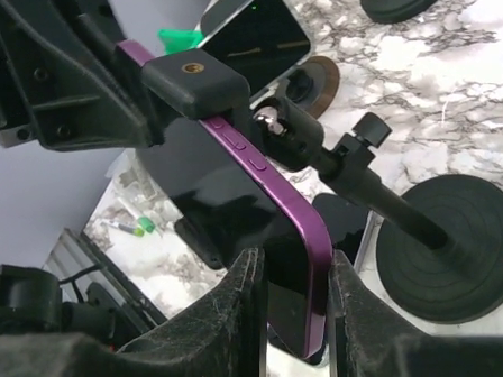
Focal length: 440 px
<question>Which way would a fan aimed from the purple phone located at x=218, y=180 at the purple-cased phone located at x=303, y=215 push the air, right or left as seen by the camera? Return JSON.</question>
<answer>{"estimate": "right"}</answer>
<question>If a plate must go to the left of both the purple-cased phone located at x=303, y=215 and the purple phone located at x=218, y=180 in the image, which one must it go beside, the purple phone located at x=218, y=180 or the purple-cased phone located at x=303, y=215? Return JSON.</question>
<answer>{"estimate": "the purple phone"}</answer>
